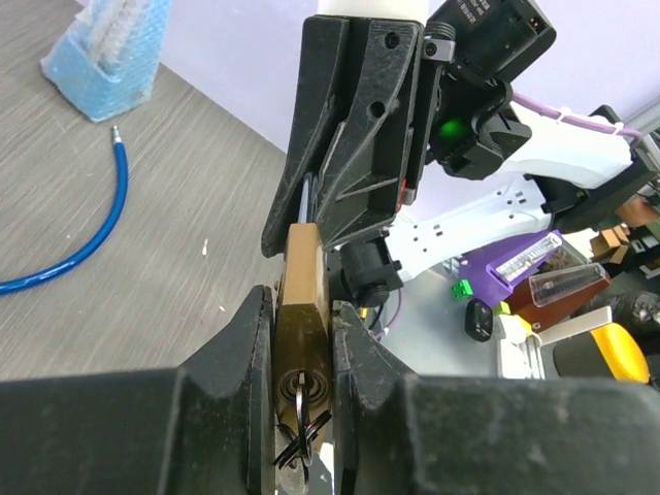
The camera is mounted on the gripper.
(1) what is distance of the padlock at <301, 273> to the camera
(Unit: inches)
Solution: That's 4.9 in.
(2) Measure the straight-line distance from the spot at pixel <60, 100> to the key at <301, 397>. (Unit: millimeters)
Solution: 622 mm or so.
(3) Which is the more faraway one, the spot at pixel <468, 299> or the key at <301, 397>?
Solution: The spot at pixel <468, 299> sits farther back.
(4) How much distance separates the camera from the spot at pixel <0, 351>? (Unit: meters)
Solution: Looks like 0.397 m.
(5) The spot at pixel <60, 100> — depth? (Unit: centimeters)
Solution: 57.3 cm from the camera.
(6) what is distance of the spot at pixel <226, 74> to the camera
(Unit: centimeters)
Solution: Looks like 75.8 cm.
